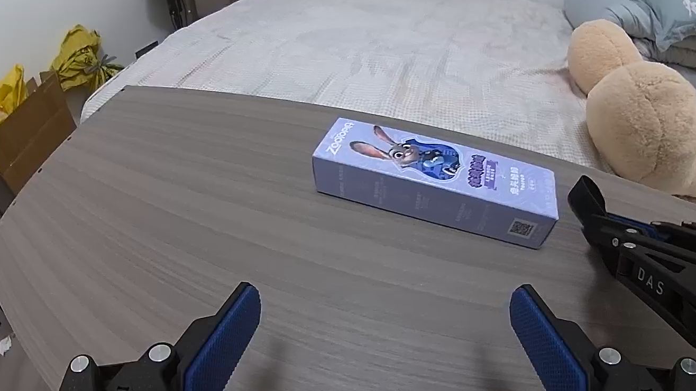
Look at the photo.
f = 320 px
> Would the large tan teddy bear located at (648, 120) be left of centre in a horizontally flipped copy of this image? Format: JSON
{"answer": "yes"}
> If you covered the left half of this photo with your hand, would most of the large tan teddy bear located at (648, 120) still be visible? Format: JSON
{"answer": "yes"}
